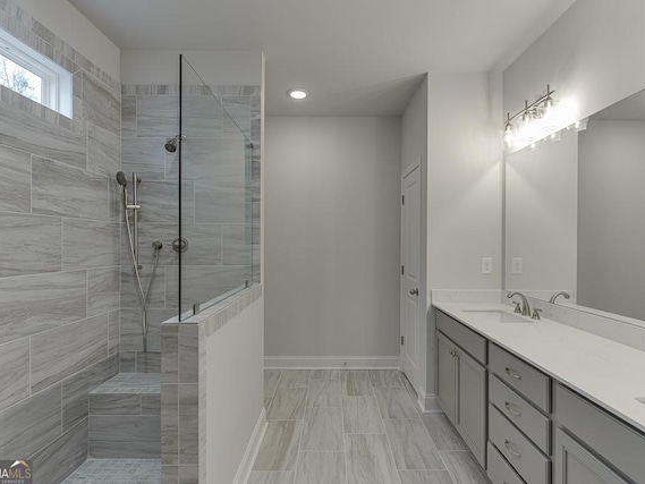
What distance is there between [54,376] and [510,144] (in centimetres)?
324

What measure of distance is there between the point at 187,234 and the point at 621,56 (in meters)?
2.19

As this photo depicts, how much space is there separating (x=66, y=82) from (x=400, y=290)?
323 centimetres

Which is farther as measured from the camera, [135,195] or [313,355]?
[313,355]

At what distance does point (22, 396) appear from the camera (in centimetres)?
182

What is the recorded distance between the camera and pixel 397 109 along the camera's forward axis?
3800 mm

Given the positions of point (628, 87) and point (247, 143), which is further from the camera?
point (247, 143)

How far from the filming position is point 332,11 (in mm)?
2224

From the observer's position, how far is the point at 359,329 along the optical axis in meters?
4.01

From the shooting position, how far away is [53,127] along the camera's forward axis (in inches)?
80.9

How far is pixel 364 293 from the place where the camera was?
13.2ft

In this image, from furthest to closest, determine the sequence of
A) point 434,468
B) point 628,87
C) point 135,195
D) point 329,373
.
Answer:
1. point 329,373
2. point 135,195
3. point 434,468
4. point 628,87

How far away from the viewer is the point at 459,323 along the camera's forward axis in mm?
2397

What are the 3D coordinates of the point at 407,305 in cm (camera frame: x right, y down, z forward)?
(82, 61, 367)

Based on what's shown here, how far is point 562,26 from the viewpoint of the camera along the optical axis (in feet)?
7.37

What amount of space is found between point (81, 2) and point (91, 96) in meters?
0.51

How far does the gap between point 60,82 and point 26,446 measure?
76.9 inches

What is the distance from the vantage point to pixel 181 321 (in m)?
1.45

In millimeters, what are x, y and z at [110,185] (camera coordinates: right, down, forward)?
(-1433, -383, 2586)

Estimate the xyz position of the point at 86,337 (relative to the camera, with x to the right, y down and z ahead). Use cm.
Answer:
(-144, 58, 234)

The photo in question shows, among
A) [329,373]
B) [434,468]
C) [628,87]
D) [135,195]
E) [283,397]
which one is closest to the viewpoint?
[628,87]

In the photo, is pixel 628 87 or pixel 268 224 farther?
pixel 268 224

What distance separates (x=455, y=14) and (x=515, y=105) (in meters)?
0.89
